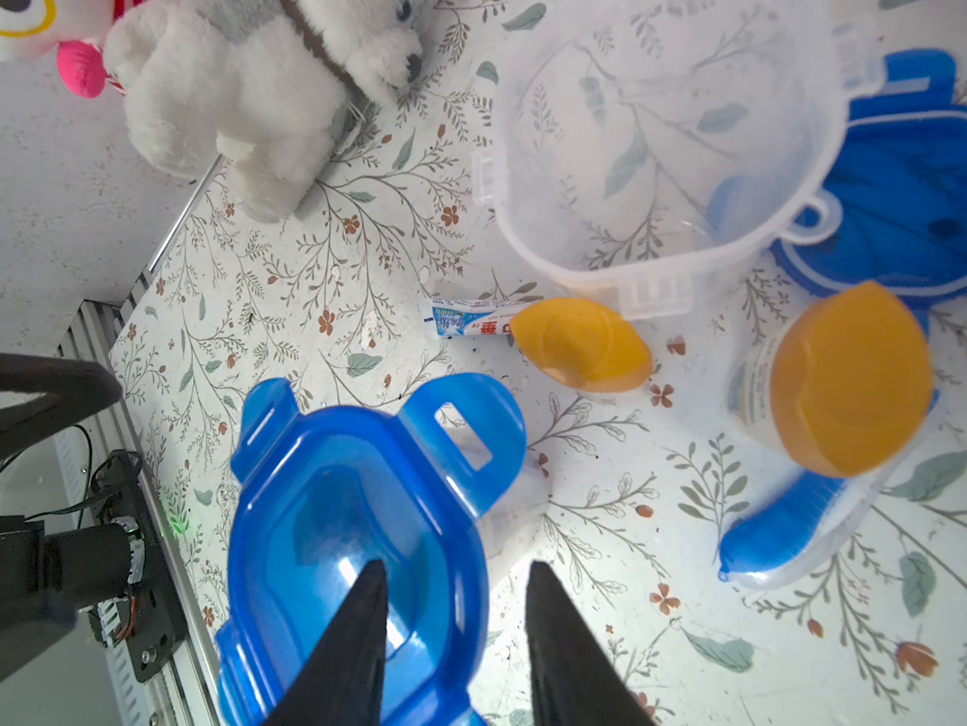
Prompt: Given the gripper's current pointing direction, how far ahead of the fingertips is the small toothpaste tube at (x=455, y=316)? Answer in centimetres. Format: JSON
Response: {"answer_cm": 17.8}

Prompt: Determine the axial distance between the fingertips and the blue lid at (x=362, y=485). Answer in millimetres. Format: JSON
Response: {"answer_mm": 22}

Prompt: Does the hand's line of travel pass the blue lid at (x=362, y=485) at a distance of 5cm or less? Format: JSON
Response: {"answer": true}

